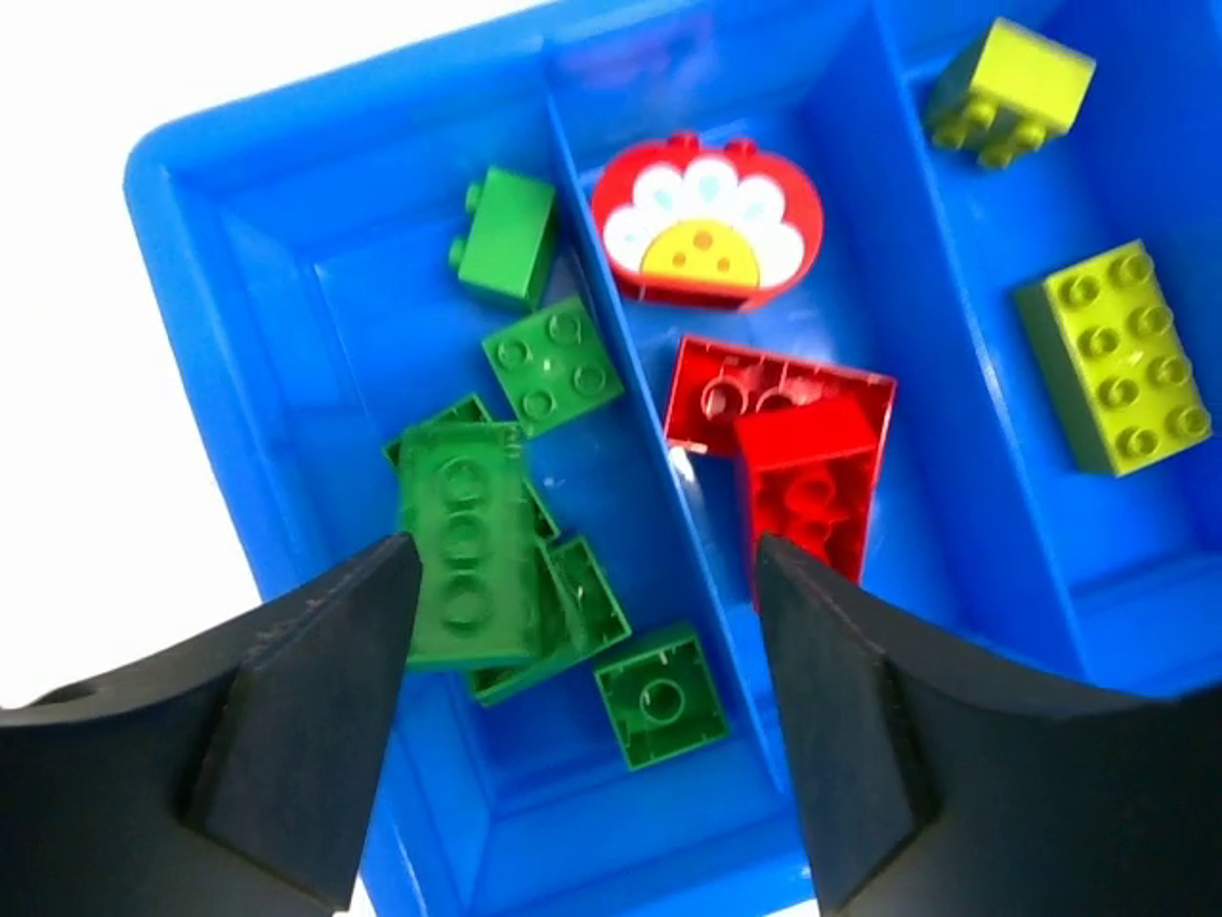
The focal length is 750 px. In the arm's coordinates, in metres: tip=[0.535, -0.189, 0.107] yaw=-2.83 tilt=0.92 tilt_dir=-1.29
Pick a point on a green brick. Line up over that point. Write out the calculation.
Green brick: pixel (548, 362)
Spot straight below the gripper: (584, 535)
Error right in the image ≈ -0.010 m
Error up in the image ≈ 0.050 m
Image right, in the arm's axes = (cos(yaw), sin(yaw)) = (cos(-2.83), sin(-2.83)) = (-0.952, -0.307)
Image up, in the arm's axes = (-sin(yaw), cos(yaw)) = (0.307, -0.952)
Move = error right × image right + error up × image up = -0.010 × (-0.952, -0.307) + 0.050 × (0.307, -0.952) = (0.025, -0.045) m
Goal = tip + move = (0.535, -0.189) + (0.025, -0.045) = (0.560, -0.234) m
Distance to move = √(0.025² + (-0.045)²) = 0.051 m
Lined up to begin with (within 0.02 m)? 0.051 ≥ 0.02, so no
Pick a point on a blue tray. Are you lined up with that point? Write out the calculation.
Blue tray: pixel (298, 209)
Spot straight below the gripper: (584, 535)
Error right in the image ≈ -0.073 m
Error up in the image ≈ 0.087 m
Image right, in the arm's axes = (cos(yaw), sin(yaw)) = (cos(-2.83), sin(-2.83)) = (-0.952, -0.307)
Image up, in the arm's axes = (-sin(yaw), cos(yaw)) = (0.307, -0.952)
Move = error right × image right + error up × image up = -0.073 × (-0.952, -0.307) + 0.087 × (0.307, -0.952) = (0.096, -0.060) m
Goal = tip + move = (0.535, -0.189) + (0.096, -0.060) = (0.631, -0.249) m
Distance to move = √(0.096² + (-0.060)²) = 0.113 m
Lined up (within 0.02 m)? 0.113 ≥ 0.02, so no
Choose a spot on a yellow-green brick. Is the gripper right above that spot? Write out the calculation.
Yellow-green brick: pixel (1096, 316)
Spot straight below the gripper: (584, 535)
Error right in the image ≈ 0.153 m
Error up in the image ≈ 0.063 m
Image right, in the arm's axes = (cos(yaw), sin(yaw)) = (cos(-2.83), sin(-2.83)) = (-0.952, -0.307)
Image up, in the arm's axes = (-sin(yaw), cos(yaw)) = (0.307, -0.952)
Move = error right × image right + error up × image up = 0.153 × (-0.952, -0.307) + 0.063 × (0.307, -0.952) = (-0.126, -0.107) m
Goal = tip + move = (0.535, -0.189) + (-0.126, -0.107) = (0.409, -0.296) m
Distance to move = √((-0.126)² + (-0.107)²) = 0.165 m
Lined up (within 0.02 m)? 0.165 ≥ 0.02, so no
